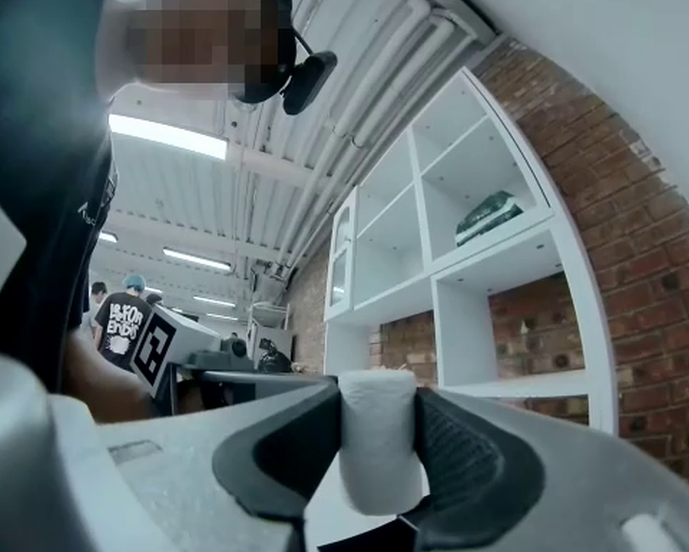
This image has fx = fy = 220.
1. Please tell me the depth of the spot at (543, 409) as seen from the camera. Tell me briefly.
About 14.8 inches.
2. What is the distance between the spot at (421, 376) and the spot at (361, 136), measured point to point? Tell me briefly.
64.4 inches or so.
3. Identify the one closer to the camera: the spot at (383, 362) or the spot at (421, 376). Answer in a sentence.
The spot at (421, 376) is closer to the camera.
4. Which of the spot at (361, 136) or the spot at (261, 205) is the shorter distance from the camera? Tell me briefly.
Closer: the spot at (361, 136)
5. Quick one: depth of the spot at (480, 321)? Answer in a sentence.
It's about 19.6 inches away.
6. Work out how far the spot at (397, 363) is from the camera's viewpoint. Tell me briefly.
About 39.8 inches from the camera.
